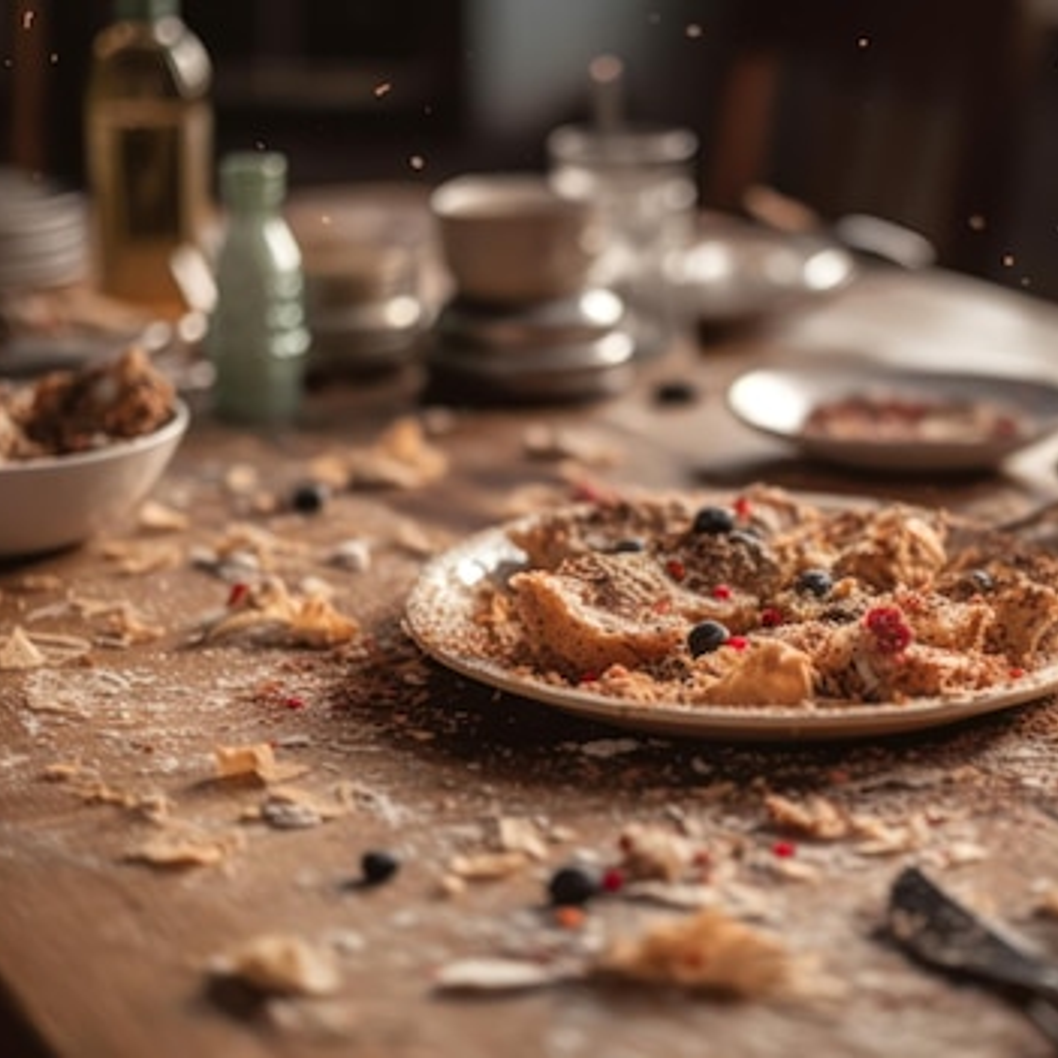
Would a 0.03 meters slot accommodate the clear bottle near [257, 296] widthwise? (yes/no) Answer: No.
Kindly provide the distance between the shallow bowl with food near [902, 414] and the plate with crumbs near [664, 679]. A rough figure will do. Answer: 0.4 meters.
